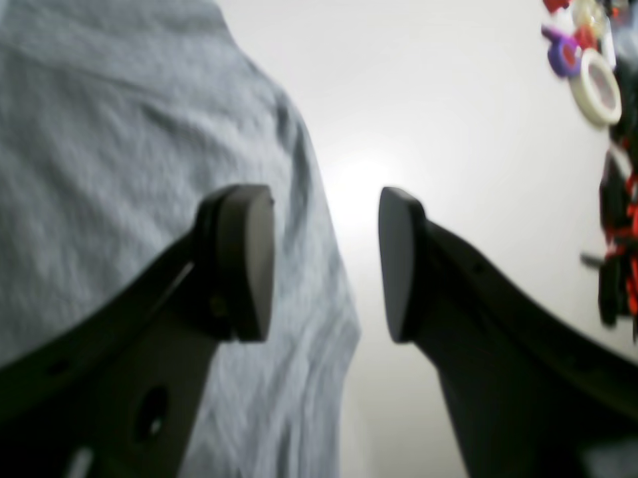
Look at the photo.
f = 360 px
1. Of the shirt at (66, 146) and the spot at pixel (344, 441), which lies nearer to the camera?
shirt at (66, 146)
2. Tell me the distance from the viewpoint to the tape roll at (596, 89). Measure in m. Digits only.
0.562
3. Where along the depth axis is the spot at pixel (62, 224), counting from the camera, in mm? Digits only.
173
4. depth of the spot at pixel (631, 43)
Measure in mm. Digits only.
628
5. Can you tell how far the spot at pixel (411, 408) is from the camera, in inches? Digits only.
10.4
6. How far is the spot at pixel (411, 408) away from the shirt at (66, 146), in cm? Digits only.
26.9
